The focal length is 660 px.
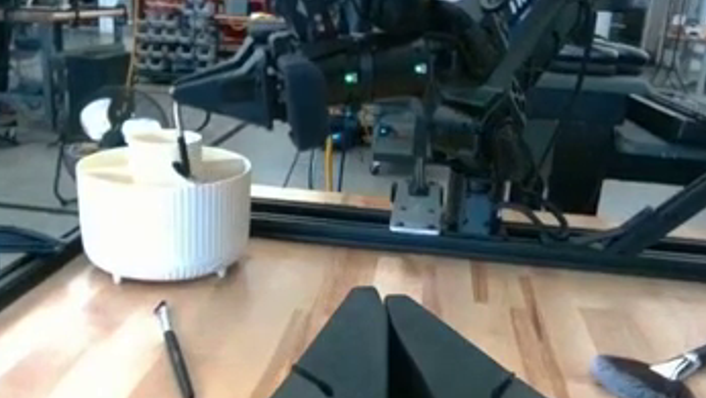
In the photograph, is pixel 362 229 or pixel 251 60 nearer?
pixel 251 60

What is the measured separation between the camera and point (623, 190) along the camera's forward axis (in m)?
0.97

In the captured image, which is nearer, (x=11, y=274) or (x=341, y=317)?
(x=341, y=317)

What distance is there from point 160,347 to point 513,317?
277 millimetres

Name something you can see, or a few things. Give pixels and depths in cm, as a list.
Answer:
- cup [164, 215]: 52.1 cm

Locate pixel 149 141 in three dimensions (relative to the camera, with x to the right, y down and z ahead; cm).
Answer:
(-17.0, -4.8, 54.9)

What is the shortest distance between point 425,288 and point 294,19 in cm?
25.2

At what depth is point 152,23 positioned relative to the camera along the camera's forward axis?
4.49 metres

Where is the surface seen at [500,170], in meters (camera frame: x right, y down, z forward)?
(0.138, -0.027, 0.626)

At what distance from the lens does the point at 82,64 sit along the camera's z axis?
11.732 feet

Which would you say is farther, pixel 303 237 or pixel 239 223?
pixel 303 237

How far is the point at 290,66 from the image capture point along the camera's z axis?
445 mm

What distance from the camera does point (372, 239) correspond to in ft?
2.16

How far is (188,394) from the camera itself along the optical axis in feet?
1.32

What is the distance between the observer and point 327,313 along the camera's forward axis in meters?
0.52

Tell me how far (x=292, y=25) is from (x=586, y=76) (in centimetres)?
57.8

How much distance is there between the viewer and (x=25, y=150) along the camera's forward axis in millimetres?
3980

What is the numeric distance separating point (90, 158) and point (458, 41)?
32.5 cm
